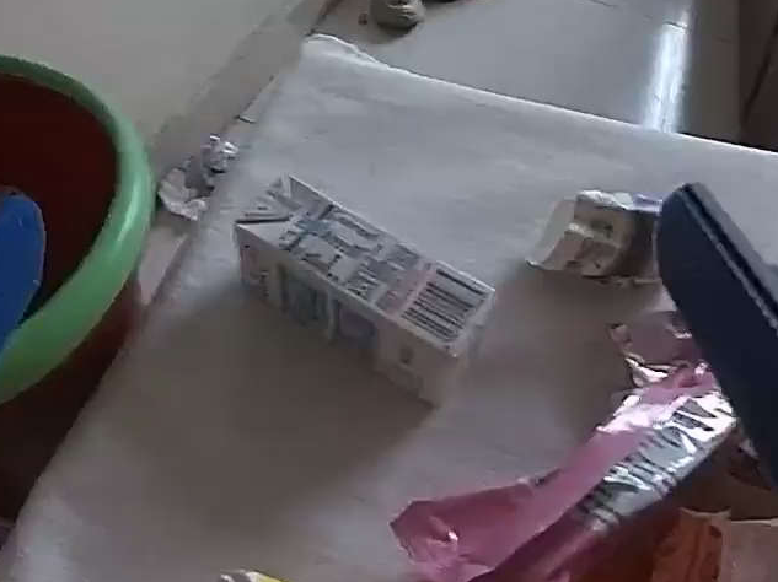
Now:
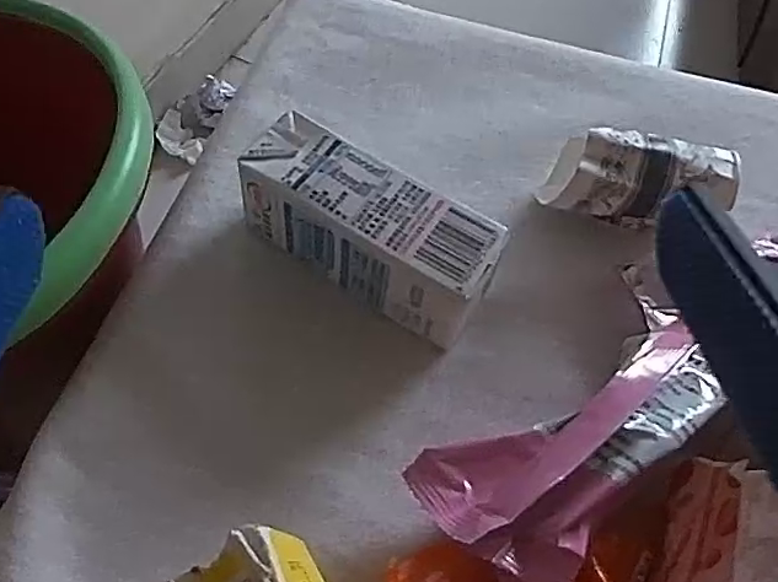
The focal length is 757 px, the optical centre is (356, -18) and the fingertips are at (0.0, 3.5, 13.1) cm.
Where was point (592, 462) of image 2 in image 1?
[573, 514]
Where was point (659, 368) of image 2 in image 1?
[642, 423]
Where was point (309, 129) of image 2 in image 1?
[303, 194]
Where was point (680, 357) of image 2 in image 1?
[663, 413]
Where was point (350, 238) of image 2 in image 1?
[342, 299]
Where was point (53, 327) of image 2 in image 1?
[55, 377]
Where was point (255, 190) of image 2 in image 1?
[250, 252]
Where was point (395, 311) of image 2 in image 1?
[386, 368]
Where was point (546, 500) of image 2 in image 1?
[528, 549]
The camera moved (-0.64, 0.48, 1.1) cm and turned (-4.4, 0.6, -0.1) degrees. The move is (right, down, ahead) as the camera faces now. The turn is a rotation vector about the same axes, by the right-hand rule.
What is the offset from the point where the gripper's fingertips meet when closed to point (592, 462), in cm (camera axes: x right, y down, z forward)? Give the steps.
Same point in image 1: (573, 514)
Lens distortion: too large to triangulate
Depth by eye: about 19.8 cm
Right of the camera: about 7.6 cm
Down from the camera: about 15.4 cm
From the fingertips = (right, down, depth) - fingertips = (7.6, 15.4, 19.8) - (0.0, 3.5, 13.1) = (7.6, 11.9, 6.7) cm
Between the fingers? no
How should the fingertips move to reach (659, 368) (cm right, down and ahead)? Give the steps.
Same point in image 1: (642, 423)
Lens distortion: too large to triangulate
Depth by eye: about 22.2 cm
Right of the camera: about 10.5 cm
Down from the camera: about 13.4 cm
From the fingertips = (right, down, depth) - fingertips = (10.5, 13.4, 22.2) - (0.0, 3.5, 13.1) = (10.5, 9.9, 9.1) cm
Between the fingers? no
